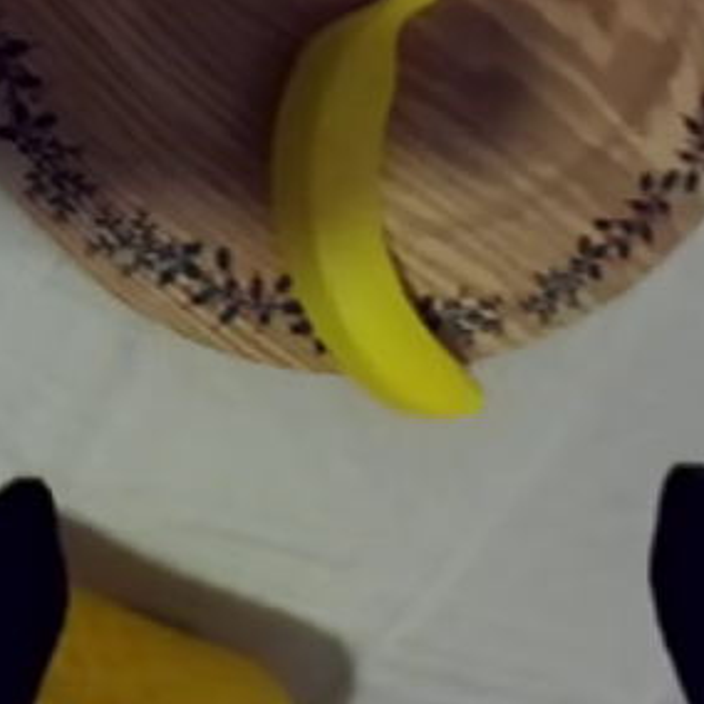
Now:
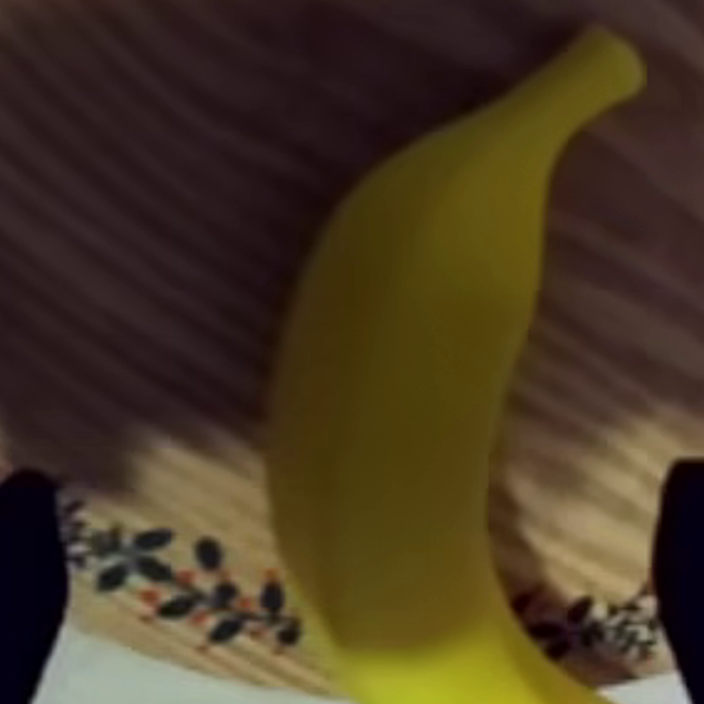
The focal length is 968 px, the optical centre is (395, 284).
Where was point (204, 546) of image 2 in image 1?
[220, 253]
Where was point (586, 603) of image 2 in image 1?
[430, 299]
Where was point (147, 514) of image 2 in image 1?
[190, 231]
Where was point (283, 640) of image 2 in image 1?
[262, 321]
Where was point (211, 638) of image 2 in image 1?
[221, 320]
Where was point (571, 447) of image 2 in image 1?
[412, 199]
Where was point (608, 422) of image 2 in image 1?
[431, 185]
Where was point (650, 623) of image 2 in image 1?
[469, 317]
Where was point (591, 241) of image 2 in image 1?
[415, 80]
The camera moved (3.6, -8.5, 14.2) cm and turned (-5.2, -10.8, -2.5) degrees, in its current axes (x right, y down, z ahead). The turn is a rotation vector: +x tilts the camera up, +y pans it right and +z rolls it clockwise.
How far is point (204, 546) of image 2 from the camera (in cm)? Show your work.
Match in image 1: (220, 253)
Lens distortion: too large to triangulate
Depth by eye: about 16.2 cm
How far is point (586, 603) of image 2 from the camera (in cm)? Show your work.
Match in image 1: (430, 299)
Lens distortion: too large to triangulate
Depth by eye: about 17.7 cm
